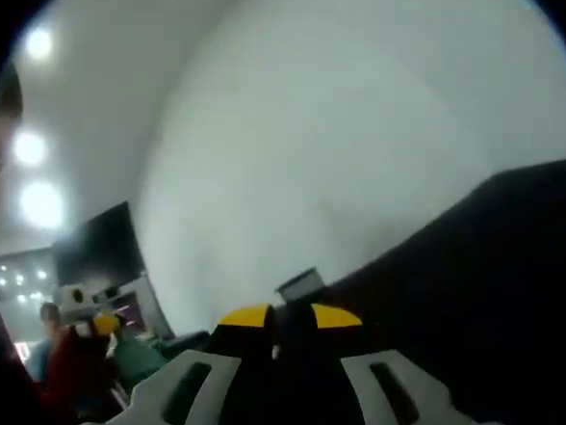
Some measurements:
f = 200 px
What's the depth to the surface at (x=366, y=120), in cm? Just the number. 53
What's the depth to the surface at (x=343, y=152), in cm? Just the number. 59
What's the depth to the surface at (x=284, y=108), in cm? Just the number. 68
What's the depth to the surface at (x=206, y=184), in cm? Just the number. 101
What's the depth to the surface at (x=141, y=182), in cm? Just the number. 157
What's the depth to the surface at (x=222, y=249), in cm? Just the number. 102
